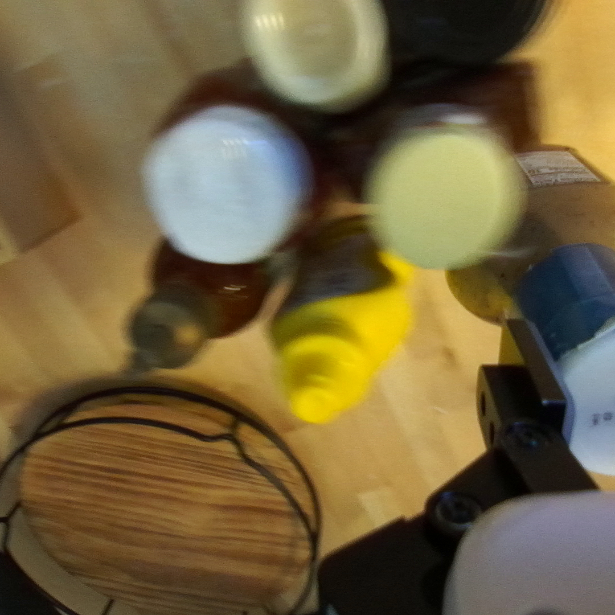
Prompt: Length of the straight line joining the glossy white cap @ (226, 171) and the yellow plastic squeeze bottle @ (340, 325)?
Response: roughly 8.4 cm

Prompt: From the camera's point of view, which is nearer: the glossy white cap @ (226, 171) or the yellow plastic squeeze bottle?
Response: the glossy white cap

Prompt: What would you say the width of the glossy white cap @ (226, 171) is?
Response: roughly 5.8 cm

